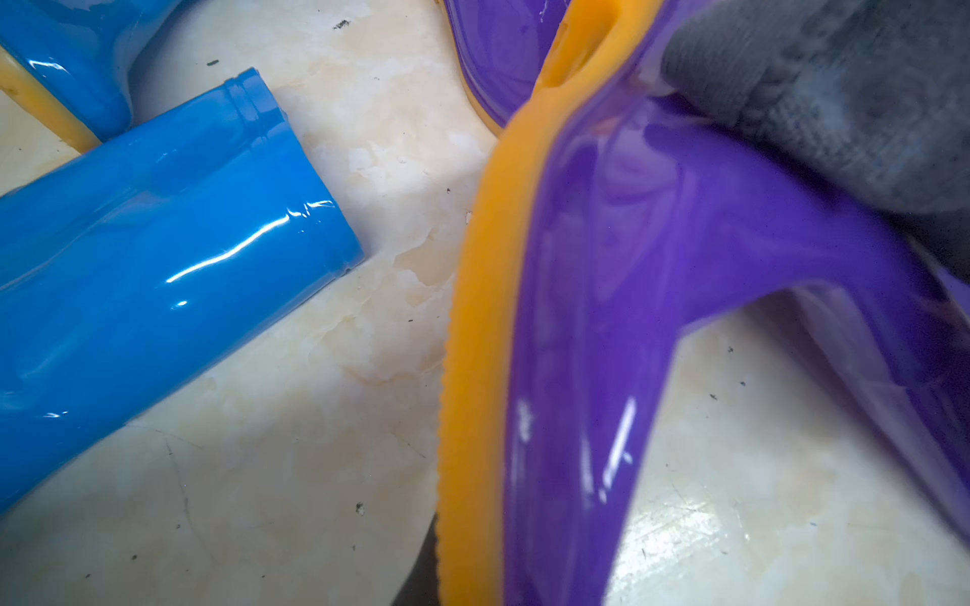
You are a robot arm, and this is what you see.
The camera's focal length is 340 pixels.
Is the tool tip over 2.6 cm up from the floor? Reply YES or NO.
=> YES
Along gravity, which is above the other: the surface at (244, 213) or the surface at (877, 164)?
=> the surface at (877, 164)
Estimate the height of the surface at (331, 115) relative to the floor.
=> around 0.0 cm
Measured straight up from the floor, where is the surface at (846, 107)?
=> around 12.4 cm
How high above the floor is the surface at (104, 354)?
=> around 3.4 cm
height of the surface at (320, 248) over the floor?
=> around 3.1 cm
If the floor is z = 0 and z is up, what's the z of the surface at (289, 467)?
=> around 0.0 cm
